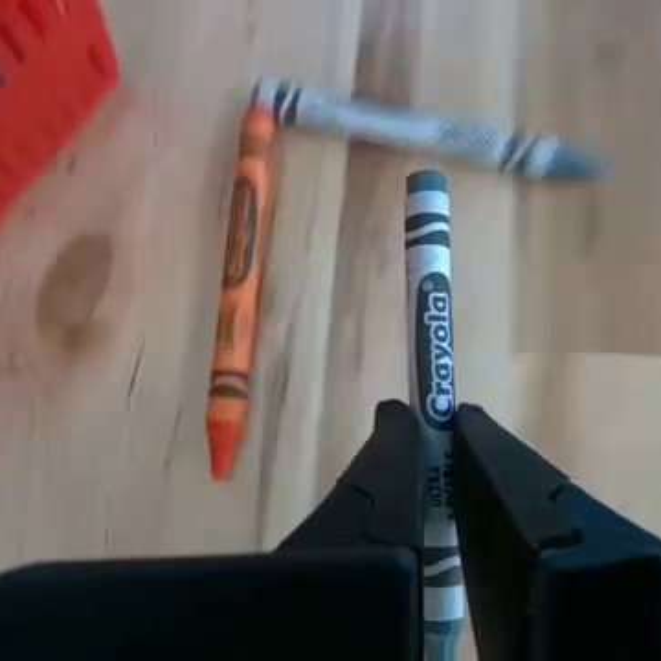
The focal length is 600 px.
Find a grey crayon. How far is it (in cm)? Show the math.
Location: (537, 156)
Endpoints: (254, 98), (603, 170)
Apparent span = sqrt((603 - 254)^2 + (170 - 98)^2) = 356 px
True span ≈ 9.2 cm
Depth = focal length * true span / apparent span = 600 * 9.2 / 356 = 15.5 cm
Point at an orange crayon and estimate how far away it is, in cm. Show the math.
Location: (252, 208)
Endpoints: (220, 480), (262, 111)
Apparent span = sqrt((262 - 220)^2 + (480 - 111)^2) = 371 px
True span ≈ 9.2 cm
Depth = focal length * true span / apparent span = 600 * 9.2 / 371 = 14.9 cm
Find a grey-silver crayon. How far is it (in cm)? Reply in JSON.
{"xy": [426, 195], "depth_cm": 11.2}
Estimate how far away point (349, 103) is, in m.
0.15
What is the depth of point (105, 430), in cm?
14.0
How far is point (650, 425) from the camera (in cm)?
13.7
